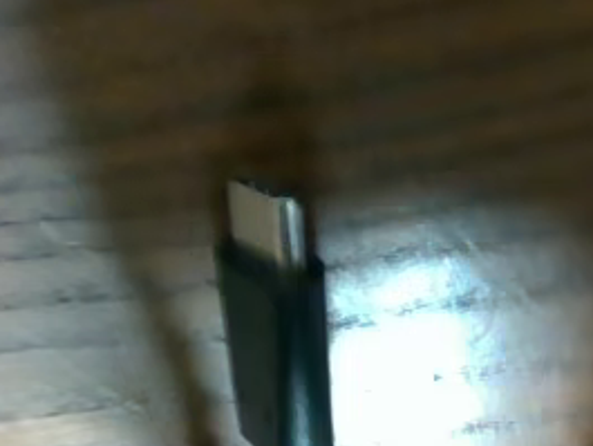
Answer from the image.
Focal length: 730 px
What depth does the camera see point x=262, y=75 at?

6.4cm or so.

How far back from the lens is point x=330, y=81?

6.4cm or so.

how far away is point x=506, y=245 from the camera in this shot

7.2cm or so.

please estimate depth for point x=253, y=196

Maybe 6.9cm.

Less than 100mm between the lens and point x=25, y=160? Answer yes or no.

Yes

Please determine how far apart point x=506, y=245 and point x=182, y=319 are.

3.5cm or so.

